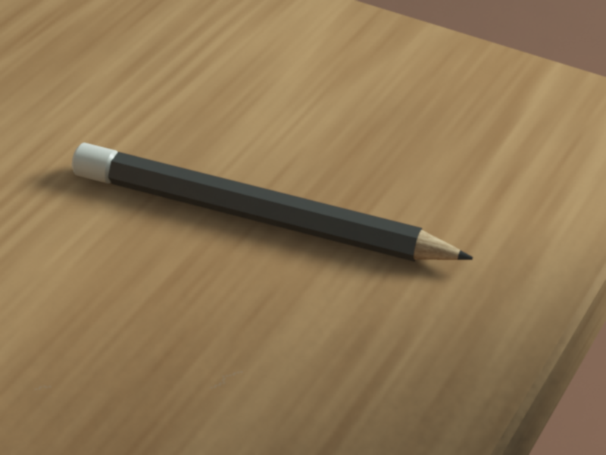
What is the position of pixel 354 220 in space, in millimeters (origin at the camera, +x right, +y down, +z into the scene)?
(15, -2, 451)

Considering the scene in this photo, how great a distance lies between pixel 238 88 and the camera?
517 millimetres

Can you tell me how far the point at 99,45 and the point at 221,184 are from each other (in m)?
0.098

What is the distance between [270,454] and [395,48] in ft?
0.632

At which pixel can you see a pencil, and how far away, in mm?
(261, 205), 457 mm

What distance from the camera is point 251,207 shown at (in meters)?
0.458

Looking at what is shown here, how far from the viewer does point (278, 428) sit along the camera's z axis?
1.310 ft

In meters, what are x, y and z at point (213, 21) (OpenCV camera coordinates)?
(-0.031, -0.071, 0.549)

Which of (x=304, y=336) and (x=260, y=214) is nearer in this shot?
(x=304, y=336)

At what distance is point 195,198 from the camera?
46.2 cm

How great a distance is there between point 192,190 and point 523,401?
11.7 cm

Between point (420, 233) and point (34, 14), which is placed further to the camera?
point (34, 14)

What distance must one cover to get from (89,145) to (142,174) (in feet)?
0.064

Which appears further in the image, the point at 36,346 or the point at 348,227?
the point at 348,227

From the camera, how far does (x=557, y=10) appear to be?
1847mm

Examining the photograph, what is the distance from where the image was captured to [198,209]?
1.532ft

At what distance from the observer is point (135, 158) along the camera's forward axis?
0.469 metres

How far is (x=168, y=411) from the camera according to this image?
40.2 centimetres
